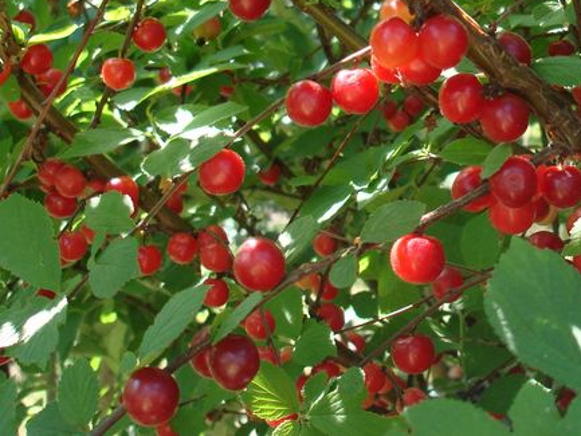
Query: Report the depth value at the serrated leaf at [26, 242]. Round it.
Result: 40 centimeters
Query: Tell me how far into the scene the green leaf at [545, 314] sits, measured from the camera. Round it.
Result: 30 centimeters
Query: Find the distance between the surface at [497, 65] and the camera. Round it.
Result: 39 centimeters
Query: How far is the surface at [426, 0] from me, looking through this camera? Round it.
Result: 37 centimeters
